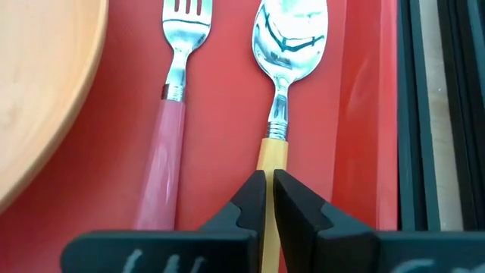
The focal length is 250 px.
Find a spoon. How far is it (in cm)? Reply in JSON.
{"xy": [290, 29], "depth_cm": 11.9}
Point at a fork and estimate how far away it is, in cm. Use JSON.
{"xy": [186, 25], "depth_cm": 12.1}
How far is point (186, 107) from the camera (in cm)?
11.4
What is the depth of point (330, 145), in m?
0.119
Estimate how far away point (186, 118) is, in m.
0.113
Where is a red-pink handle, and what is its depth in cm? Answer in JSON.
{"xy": [155, 217], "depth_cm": 9.3}
